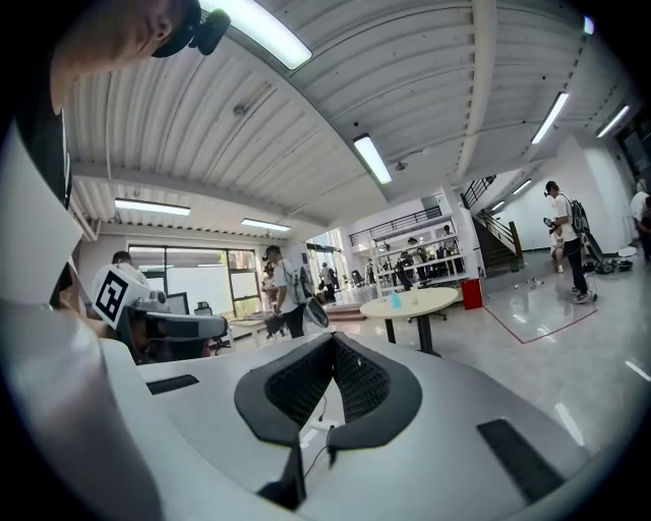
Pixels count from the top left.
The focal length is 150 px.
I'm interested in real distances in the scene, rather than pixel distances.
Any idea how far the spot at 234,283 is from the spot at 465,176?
Estimated: 6.63 m.

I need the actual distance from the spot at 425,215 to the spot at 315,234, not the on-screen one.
Just about 6.78 m.

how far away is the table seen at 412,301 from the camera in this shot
It's roughly 1.21 m from the lens.

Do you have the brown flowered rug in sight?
No.

